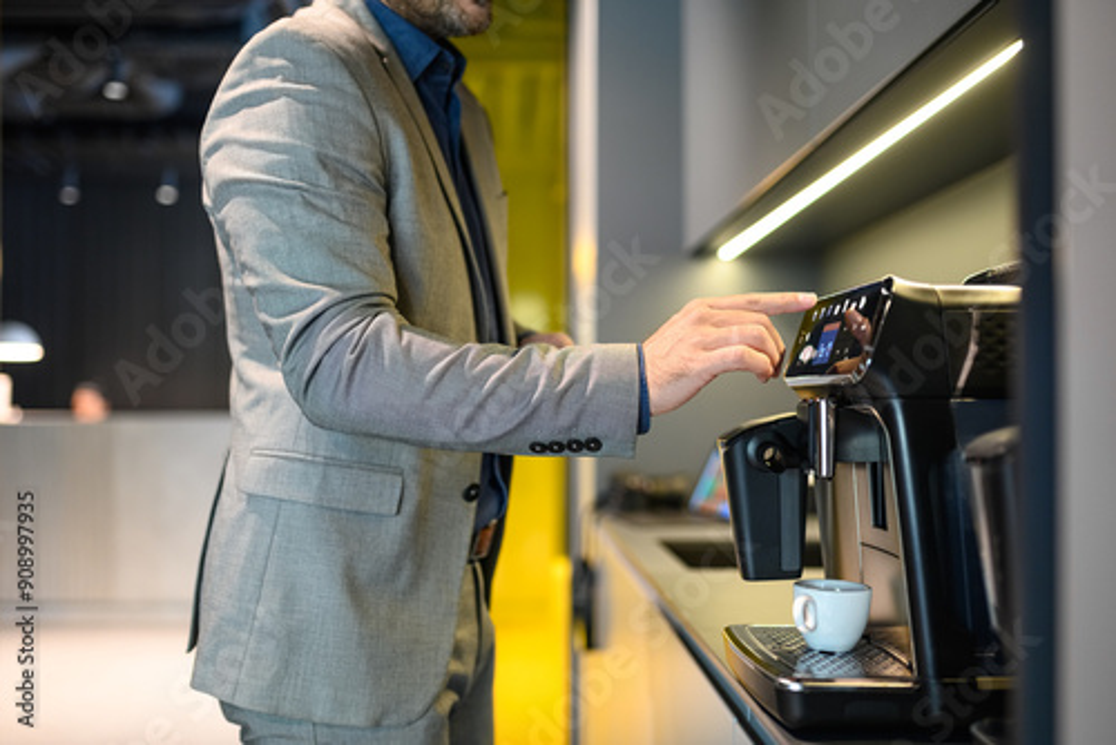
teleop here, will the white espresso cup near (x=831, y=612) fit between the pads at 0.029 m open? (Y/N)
N
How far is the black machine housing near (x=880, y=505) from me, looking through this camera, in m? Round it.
~1.4 m
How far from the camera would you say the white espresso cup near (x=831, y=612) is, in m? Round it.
~1.3 m
